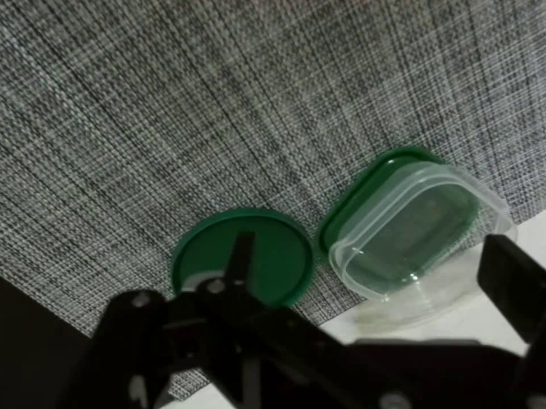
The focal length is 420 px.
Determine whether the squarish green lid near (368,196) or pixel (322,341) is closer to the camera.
Pixel (322,341).

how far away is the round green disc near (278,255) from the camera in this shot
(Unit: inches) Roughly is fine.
10 inches.

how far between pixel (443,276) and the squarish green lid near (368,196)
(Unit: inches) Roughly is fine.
4 inches.

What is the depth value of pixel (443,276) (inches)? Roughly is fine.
11 inches.

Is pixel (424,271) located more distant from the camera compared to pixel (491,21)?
Yep.

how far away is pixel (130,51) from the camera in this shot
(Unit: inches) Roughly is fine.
7 inches.

